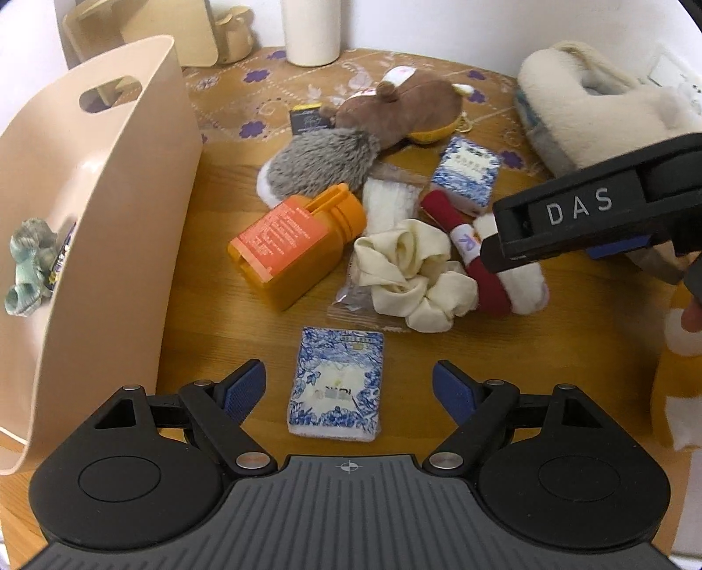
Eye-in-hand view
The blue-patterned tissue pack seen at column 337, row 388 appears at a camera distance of 7 inches.
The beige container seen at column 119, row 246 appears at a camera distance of 5 inches.
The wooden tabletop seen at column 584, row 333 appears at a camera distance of 8 inches.
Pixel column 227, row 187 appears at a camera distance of 10 inches.
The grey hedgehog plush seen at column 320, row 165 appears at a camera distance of 8 inches.
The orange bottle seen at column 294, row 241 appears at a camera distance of 7 inches.
